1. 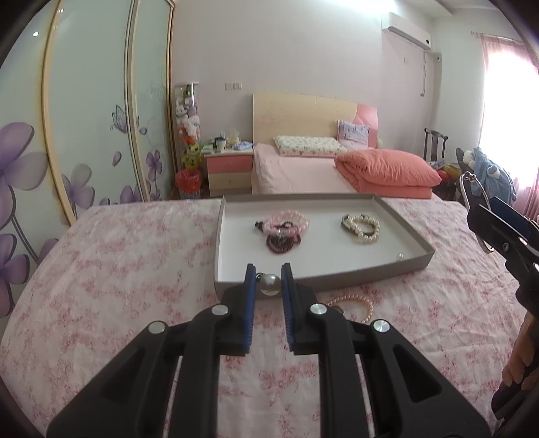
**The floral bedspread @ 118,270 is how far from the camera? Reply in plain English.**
The photo places the floral bedspread @ 118,270 at a depth of 24.2 cm.

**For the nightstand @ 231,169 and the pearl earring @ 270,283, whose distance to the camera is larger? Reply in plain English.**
Ranking the nightstand @ 231,169 and the pearl earring @ 270,283 by depth, the farther comes out as the nightstand.

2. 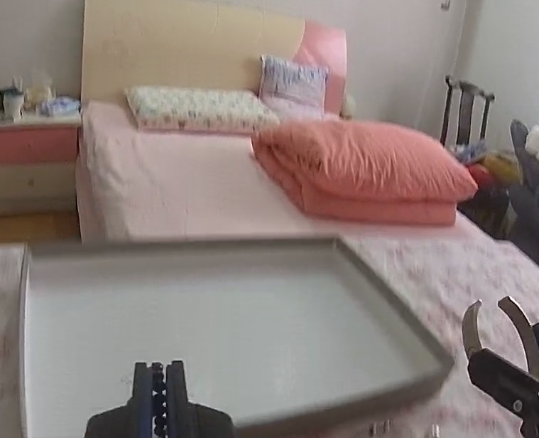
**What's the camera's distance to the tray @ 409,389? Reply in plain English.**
The tray @ 409,389 has a depth from the camera of 30.0 cm.

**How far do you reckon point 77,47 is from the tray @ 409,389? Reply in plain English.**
A string stretched from point 77,47 to the tray @ 409,389 would measure 210.5 cm.

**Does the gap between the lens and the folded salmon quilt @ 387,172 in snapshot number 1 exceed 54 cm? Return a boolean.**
true

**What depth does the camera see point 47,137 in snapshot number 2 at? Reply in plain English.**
The estimated depth of point 47,137 in snapshot number 2 from the camera is 167.8 cm.

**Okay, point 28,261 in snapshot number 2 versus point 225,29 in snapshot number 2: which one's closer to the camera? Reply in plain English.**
Looking at point 28,261 in snapshot number 2 and point 225,29 in snapshot number 2, what sits nearer the lens is point 28,261 in snapshot number 2.

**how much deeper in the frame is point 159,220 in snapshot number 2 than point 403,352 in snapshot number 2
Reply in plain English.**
Behind point 403,352 in snapshot number 2, at a greater camera distance, sits point 159,220 in snapshot number 2, by 74.1 cm.

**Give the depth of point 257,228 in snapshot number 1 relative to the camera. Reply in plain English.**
The z-distance from the camera to point 257,228 in snapshot number 1 is 34.2 cm.

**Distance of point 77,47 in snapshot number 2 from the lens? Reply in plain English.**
The camera sees point 77,47 in snapshot number 2 at a depth of 187.1 cm.

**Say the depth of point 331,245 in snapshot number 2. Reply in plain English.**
In camera coordinates, point 331,245 in snapshot number 2 has a depth of 47.9 cm.

